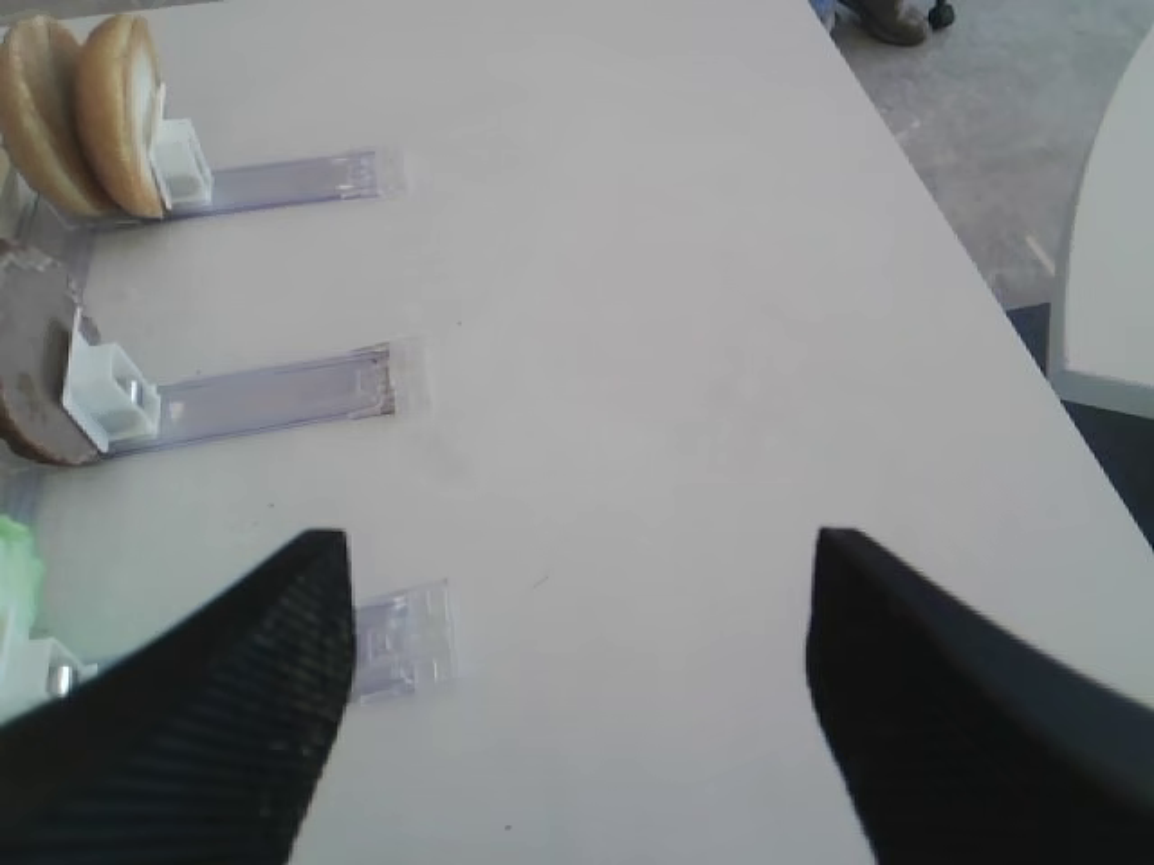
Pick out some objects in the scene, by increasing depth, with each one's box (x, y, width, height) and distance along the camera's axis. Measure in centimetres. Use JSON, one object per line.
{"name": "white plastic block", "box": [0, 615, 87, 108], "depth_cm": 28.6}
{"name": "clear plastic rail", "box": [350, 582, 106, 121], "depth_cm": 32.7}
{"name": "white plastic block", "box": [61, 310, 99, 142], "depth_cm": 35.7}
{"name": "clear plastic rail", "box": [106, 341, 318, 117], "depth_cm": 40.1}
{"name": "white table", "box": [40, 0, 1114, 865], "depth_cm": 42.3}
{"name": "white plastic block", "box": [150, 85, 63, 126], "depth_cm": 45.3}
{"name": "clear plastic rail", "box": [92, 150, 314, 81], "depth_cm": 48.6}
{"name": "white table", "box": [1048, 36, 106, 382], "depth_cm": 49.6}

